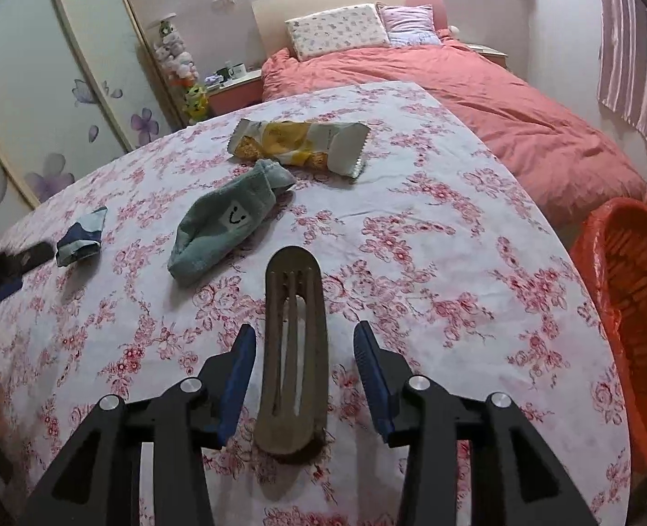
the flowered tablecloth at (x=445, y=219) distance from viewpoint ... 6.8in
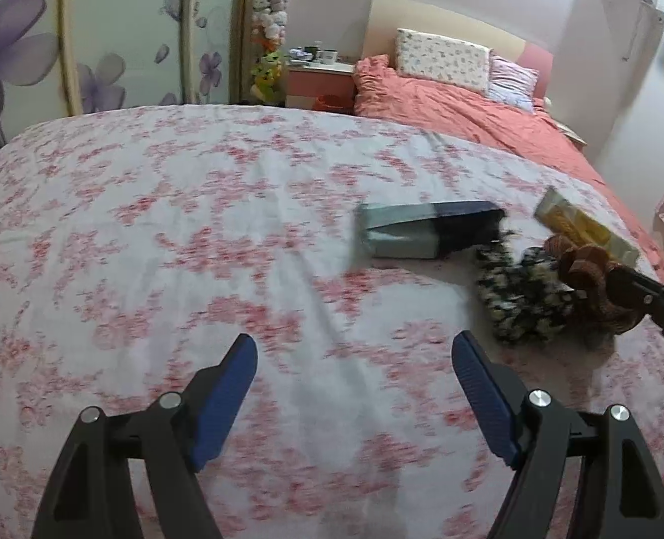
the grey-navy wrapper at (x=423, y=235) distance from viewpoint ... 7.8in
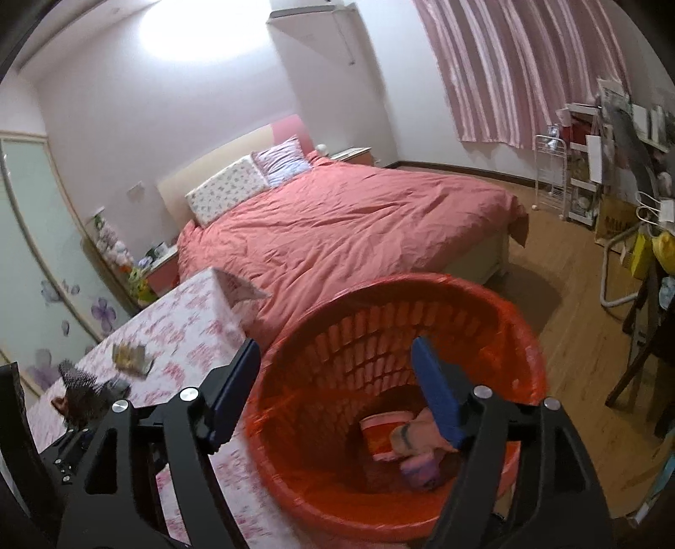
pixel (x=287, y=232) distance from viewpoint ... 47.5in
